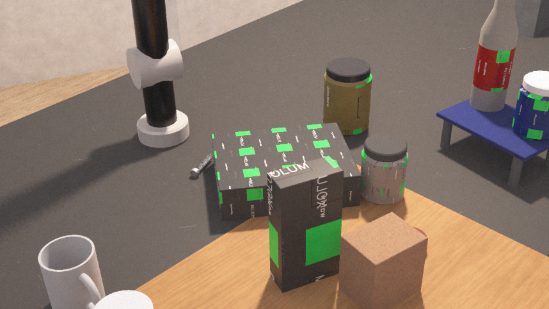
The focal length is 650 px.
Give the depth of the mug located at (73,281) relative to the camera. 79.4 cm
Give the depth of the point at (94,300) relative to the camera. 78.2 cm
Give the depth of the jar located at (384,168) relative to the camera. 98.0 cm
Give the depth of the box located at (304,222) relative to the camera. 81.8 cm
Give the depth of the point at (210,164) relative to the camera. 113.3 cm
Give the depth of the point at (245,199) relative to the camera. 98.2 cm
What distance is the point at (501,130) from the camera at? 108.2 cm
